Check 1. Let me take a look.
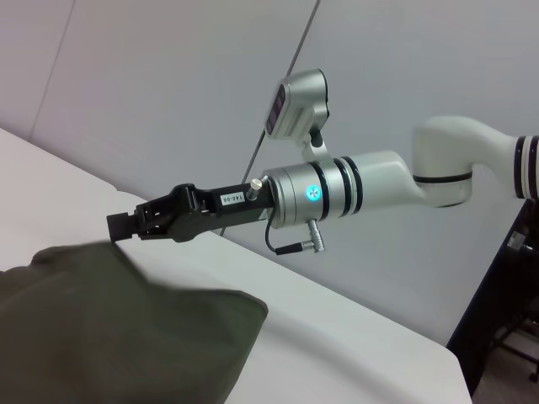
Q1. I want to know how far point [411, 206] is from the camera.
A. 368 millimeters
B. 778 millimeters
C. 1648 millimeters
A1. B

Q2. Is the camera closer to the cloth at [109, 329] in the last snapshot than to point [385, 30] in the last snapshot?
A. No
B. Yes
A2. B

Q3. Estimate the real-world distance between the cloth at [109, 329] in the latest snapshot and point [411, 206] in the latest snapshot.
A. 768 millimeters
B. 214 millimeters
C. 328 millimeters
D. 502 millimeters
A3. D

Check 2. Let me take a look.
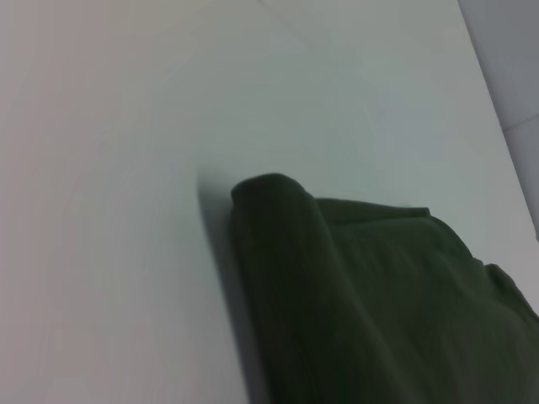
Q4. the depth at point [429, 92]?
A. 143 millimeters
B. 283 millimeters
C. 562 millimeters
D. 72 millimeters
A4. C

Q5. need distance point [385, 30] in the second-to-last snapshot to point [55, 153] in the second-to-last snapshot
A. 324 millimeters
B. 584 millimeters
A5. B

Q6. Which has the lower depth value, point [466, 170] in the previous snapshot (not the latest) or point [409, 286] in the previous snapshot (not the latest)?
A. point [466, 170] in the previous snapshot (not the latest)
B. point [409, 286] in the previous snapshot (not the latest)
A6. A

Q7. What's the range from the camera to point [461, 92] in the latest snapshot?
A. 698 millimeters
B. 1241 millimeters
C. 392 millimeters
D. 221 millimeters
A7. A

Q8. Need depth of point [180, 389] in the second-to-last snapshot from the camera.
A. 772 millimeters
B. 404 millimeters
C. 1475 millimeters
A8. B

